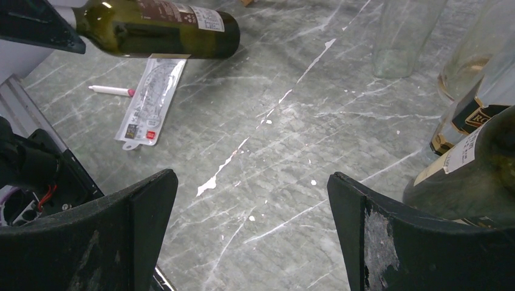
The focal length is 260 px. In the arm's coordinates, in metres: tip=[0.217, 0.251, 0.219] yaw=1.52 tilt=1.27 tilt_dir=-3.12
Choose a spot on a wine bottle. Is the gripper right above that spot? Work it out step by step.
Wine bottle: pixel (489, 98)
Spot straight below the gripper: (294, 220)
Gap right in the image ≈ 0.164 m
Gap up in the image ≈ 0.065 m
Image right, in the arm's axes = (cos(yaw), sin(yaw)) = (cos(1.52), sin(1.52)) = (0.051, 0.999)
Image up, in the arm's axes = (-sin(yaw), cos(yaw)) = (-0.999, 0.051)
Move = gap right × image right + gap up × image up = 0.164 × (0.051, 0.999) + 0.065 × (-0.999, 0.051) = (-0.057, 0.167) m
Goal = tip + move = (0.217, 0.251) + (-0.057, 0.167) = (0.160, 0.418) m
Length of the move = √((-0.057)² + 0.167²) = 0.176 m
Lined up (within 0.02 m)? 0.176 ≥ 0.02, so no
